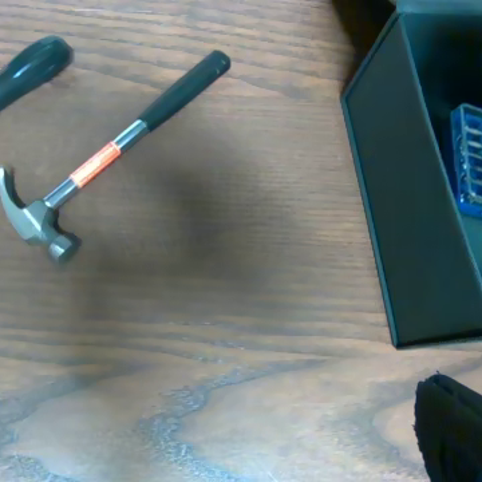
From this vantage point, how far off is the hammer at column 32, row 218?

0.247 m

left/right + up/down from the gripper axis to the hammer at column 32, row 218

left: 0.098 m and down: 0.025 m

